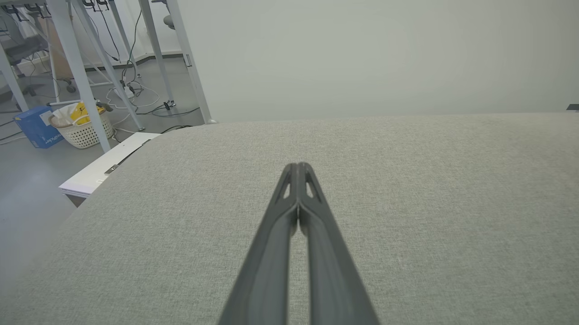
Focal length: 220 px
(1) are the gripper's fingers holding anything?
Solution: no, nothing
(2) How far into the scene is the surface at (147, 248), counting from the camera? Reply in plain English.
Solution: Looks like 24.0 centimetres.
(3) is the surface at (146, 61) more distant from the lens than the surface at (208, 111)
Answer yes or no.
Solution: yes
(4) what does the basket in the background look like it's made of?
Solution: it looks like it's made of plastic.
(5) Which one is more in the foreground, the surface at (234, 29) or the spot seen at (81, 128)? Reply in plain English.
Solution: The surface at (234, 29) is closer.
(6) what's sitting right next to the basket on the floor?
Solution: a blue box is next to the basket.
